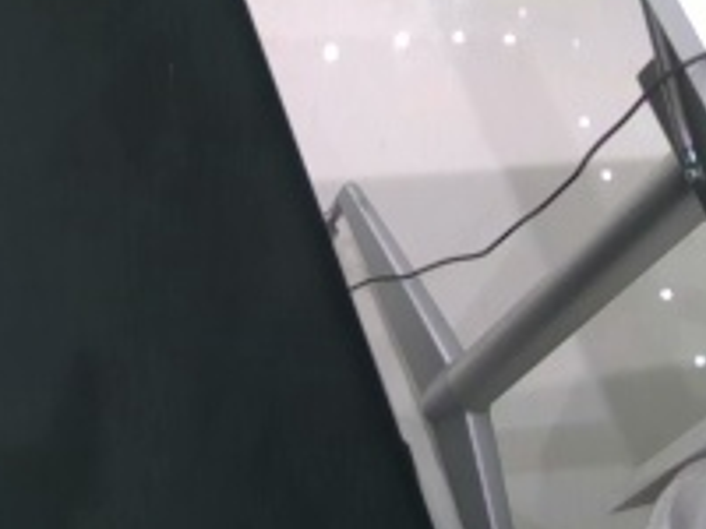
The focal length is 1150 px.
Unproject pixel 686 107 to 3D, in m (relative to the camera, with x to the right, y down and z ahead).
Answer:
(0.224, -0.107, 0.793)

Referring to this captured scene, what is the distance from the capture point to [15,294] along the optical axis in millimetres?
488

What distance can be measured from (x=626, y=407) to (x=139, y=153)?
109.8 cm

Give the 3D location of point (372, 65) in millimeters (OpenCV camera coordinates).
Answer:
(24, -283, 1628)

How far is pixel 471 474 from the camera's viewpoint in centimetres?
118.3

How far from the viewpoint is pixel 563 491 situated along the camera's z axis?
141.5cm

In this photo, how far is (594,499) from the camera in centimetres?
142.7

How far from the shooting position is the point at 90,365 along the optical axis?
48.5 centimetres

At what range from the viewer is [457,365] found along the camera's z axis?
1.16 m

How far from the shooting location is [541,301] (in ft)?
3.43

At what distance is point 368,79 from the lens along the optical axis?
1616 mm

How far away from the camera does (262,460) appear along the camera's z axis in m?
0.49

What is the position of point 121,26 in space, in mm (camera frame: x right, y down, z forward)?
(-119, -122, 580)
